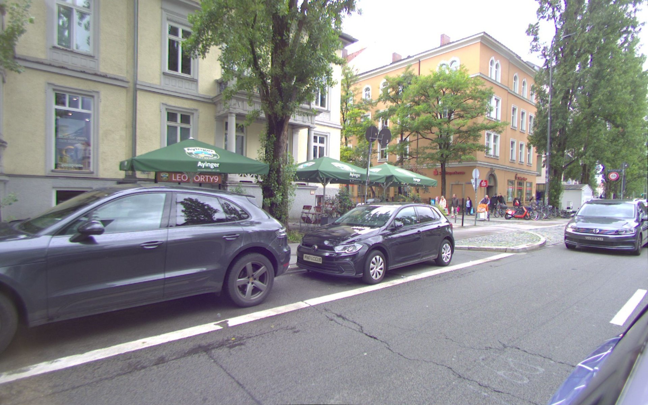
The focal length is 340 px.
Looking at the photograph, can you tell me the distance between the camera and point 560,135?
29339mm

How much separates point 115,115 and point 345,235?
12.0 metres

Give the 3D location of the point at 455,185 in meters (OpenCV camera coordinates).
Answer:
(14.04, -1.33, 34.54)

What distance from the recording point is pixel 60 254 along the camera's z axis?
3.24m

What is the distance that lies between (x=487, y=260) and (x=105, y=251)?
26.5 ft

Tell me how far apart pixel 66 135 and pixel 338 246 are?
40.9 ft

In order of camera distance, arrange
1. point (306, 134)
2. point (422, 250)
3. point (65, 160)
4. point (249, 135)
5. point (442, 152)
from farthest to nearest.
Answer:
point (442, 152) → point (306, 134) → point (249, 135) → point (65, 160) → point (422, 250)

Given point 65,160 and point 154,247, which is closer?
point 154,247

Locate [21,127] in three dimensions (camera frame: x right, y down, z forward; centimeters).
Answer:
(-1032, -238, 1159)

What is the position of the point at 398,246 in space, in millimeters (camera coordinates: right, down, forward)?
(1510, 883, 6419)

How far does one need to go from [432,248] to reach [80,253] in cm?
620

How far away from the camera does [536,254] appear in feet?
30.8

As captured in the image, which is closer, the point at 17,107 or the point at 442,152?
the point at 17,107

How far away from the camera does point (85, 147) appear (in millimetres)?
13138

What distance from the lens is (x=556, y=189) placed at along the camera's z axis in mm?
29439

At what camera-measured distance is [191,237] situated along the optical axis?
4064mm

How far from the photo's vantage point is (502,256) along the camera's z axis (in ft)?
30.0

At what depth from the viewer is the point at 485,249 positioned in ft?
33.0

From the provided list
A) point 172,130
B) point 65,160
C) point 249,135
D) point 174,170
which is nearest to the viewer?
point 174,170

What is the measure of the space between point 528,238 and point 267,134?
384 inches

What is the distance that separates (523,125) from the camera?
1616 inches

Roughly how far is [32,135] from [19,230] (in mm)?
11265

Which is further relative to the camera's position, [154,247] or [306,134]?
[306,134]
